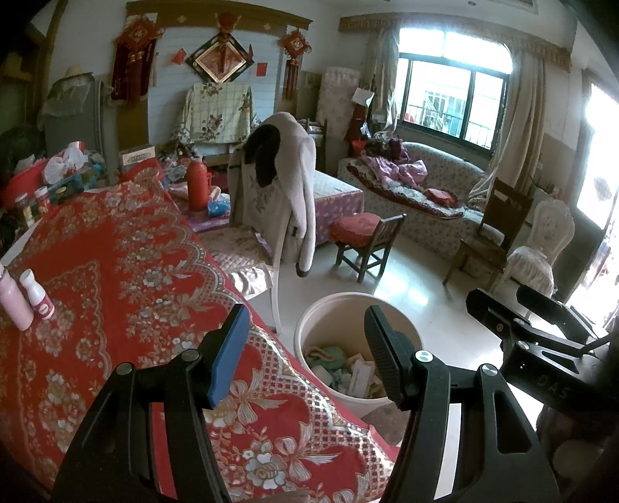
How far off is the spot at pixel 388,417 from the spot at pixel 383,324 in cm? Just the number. 60.6
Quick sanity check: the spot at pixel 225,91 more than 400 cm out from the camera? no
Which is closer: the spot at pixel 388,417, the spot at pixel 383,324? spot at pixel 383,324
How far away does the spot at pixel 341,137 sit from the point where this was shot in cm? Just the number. 316.4
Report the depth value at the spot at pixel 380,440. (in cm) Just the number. 25.1
